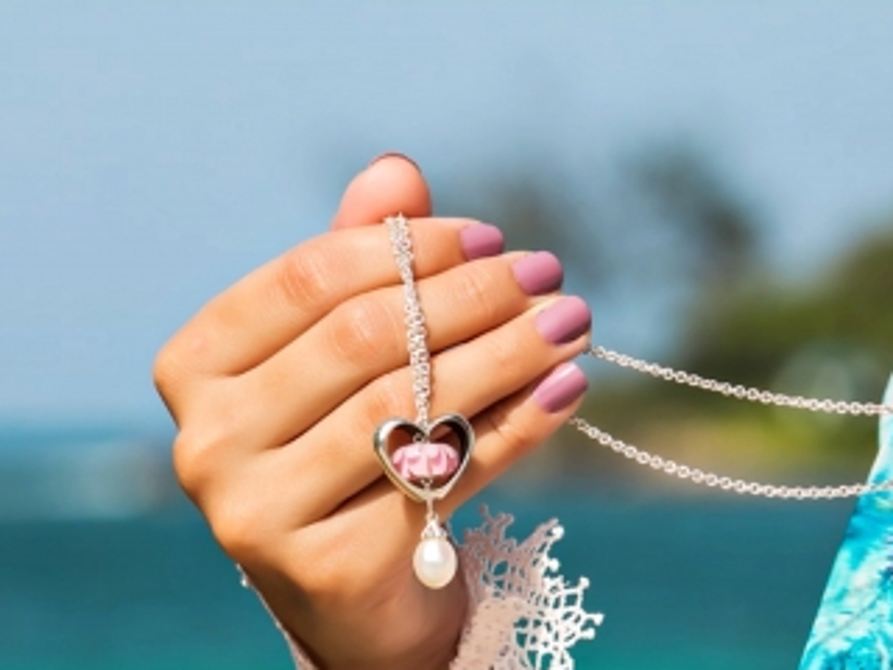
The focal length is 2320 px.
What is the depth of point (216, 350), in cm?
53.7
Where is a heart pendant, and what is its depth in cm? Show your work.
Location: (425, 467)
Edges: (378, 459), (473, 450)
Size in pixels = √((473 − 378)² + (459 − 450)²) = 95 px
True size ≈ 2.2 cm
Distance = focal length × true size / size in pixels = 2320 × 2.2 / 95 = 53.7 cm
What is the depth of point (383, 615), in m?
0.561
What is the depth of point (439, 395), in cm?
54.4
